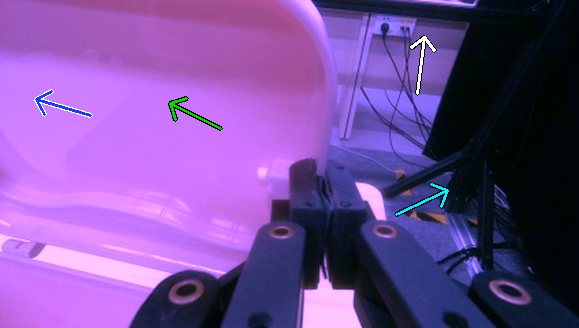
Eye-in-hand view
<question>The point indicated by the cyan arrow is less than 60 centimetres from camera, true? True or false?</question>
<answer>False</answer>
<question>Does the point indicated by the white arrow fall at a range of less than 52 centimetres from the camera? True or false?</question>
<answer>False</answer>
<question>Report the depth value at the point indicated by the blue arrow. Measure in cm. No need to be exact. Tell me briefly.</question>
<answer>Close to 18 centimetres.</answer>
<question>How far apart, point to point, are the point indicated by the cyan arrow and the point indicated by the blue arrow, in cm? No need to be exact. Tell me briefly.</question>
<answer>136 centimetres or so.</answer>
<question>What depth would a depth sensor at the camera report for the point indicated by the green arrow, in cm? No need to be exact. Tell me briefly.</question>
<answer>It's 17 centimetres away.</answer>
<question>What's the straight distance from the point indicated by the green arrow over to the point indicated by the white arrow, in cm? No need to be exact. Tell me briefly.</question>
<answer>Straight line: 140 centimetres.</answer>
